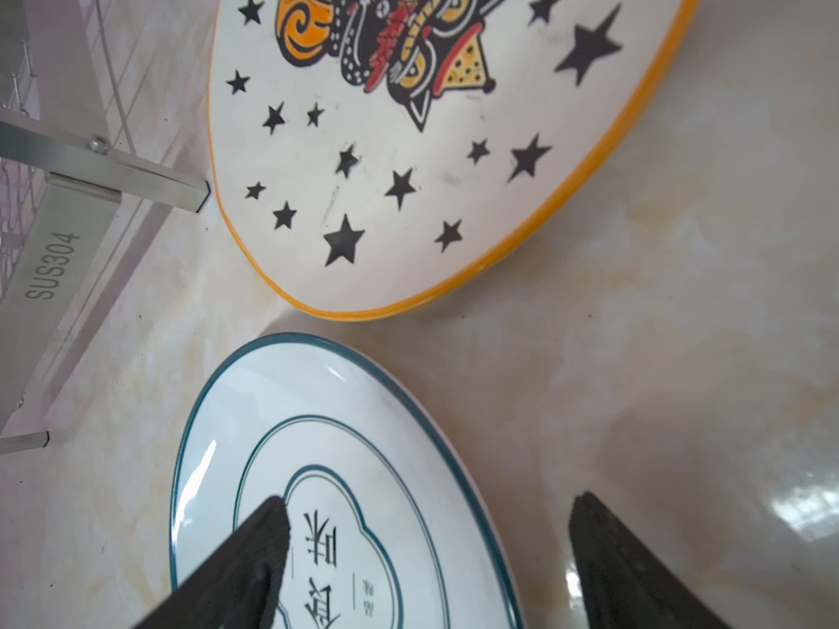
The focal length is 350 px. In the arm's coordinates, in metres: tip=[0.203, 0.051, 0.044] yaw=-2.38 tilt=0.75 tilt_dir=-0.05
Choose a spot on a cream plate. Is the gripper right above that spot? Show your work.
Cream plate: pixel (304, 425)
Where the gripper would land: (452, 492)
Error right in the picture ≈ -0.091 m
Error up in the picture ≈ 0.004 m
Picture right, in the arm's axes = (cos(yaw), sin(yaw)) = (cos(-2.38), sin(-2.38)) = (-0.724, -0.690)
Picture up, in the arm's axes = (-sin(yaw), cos(yaw)) = (0.690, -0.724)
Move = error right × picture right + error up × picture up = -0.091 × (-0.724, -0.690) + 0.004 × (0.690, -0.724) = (0.069, 0.060) m
Target = tip + move = (0.203, 0.051) + (0.069, 0.060) = (0.272, 0.111) m
Distance to move = √(0.069² + 0.060²) = 0.091 m
Lined up (within 0.02 m)? 0.091 ≥ 0.02, so no
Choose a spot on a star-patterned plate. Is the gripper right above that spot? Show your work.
Star-patterned plate: pixel (413, 123)
Where the gripper would land: (452, 492)
Error right in the picture ≈ -0.023 m
Error up in the picture ≈ 0.123 m
Picture right, in the arm's axes = (cos(yaw), sin(yaw)) = (cos(-2.38), sin(-2.38)) = (-0.724, -0.690)
Picture up, in the arm's axes = (-sin(yaw), cos(yaw)) = (0.690, -0.724)
Move = error right × picture right + error up × picture up = -0.023 × (-0.724, -0.690) + 0.123 × (0.690, -0.724) = (0.102, -0.073) m
Target = tip + move = (0.203, 0.051) + (0.102, -0.073) = (0.305, -0.022) m
Distance to move = √(0.102² + (-0.073)²) = 0.125 m
Lined up (within 0.02 m)? 0.125 ≥ 0.02, so no
